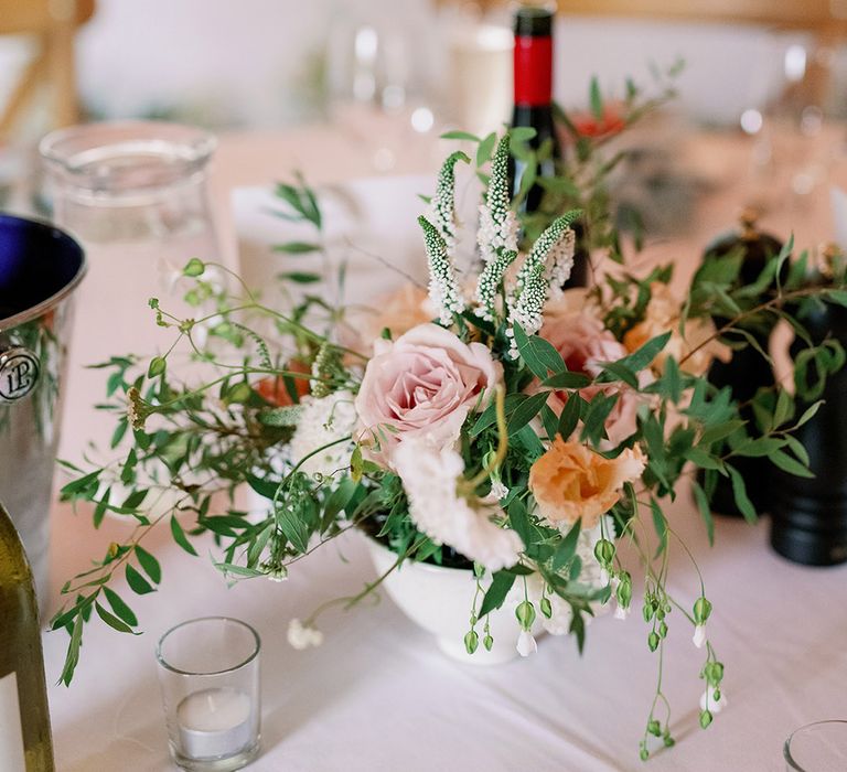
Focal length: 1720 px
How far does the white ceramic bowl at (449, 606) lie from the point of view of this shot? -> Depth: 37.9 inches.
